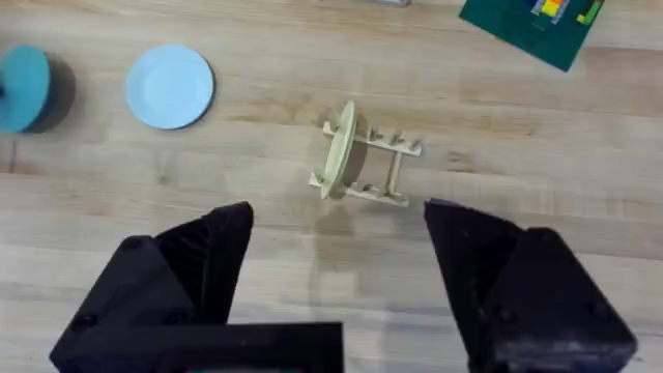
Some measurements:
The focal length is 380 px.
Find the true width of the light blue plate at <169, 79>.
Around 11.5 cm
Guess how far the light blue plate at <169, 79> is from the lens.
Around 49.9 cm
